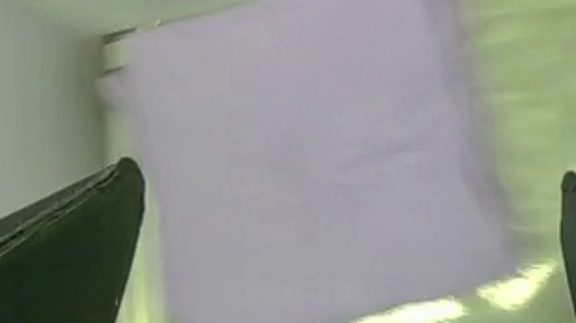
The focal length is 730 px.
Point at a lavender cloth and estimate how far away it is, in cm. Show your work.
Position in the image: (307, 122)
Edges: (159, 201), (476, 112)
Span in the image = sqrt((476 - 159)^2 + (201 - 112)^2) = 329 px
Physical span ≈ 22.1 cm
Depth = focal length * physical span / span in the image = 730 * 22.1 / 329 = 49.0 cm
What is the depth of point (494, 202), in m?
0.450
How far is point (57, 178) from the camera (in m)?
0.484
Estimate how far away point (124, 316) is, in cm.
48.4
